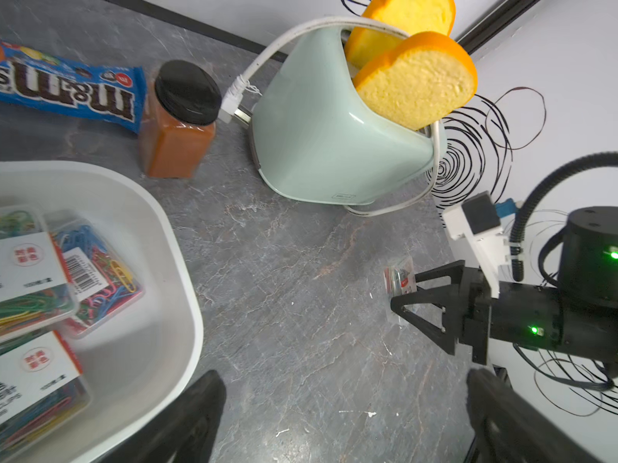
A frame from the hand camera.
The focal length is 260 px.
What direction, left or right, puts the gripper in line with the blue candy packet at pixel 57,84?
Options: left | right
Answer: left
Please report the up or down distance, in the wrist camera image, between the gripper's pointing line and the mint-green toaster at pixel 329,132.
Options: down: 0.057 m | up: 0.057 m
Answer: up: 0.057 m
The black lid at pixel 187,90 sideways from the fingers: how far?
Options: left: 0.115 m | right: 0.115 m
Answer: left: 0.115 m
How far is the shallow white plastic storage box at pixel 178,257 displaced sideways from the gripper fingers?
Options: right: 0.123 m | left: 0.123 m
Answer: left: 0.123 m
